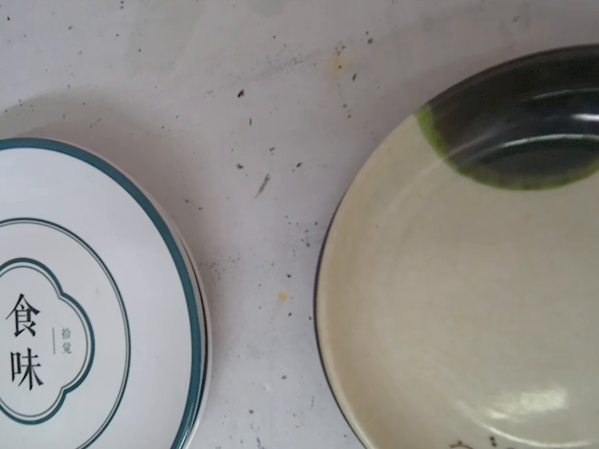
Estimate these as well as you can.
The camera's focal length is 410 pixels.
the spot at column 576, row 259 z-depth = 0.17 meters.
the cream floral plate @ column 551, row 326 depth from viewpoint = 0.16 meters.
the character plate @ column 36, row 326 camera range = 0.18 meters.
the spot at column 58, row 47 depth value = 0.21 meters.
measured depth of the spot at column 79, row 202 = 0.18 meters.
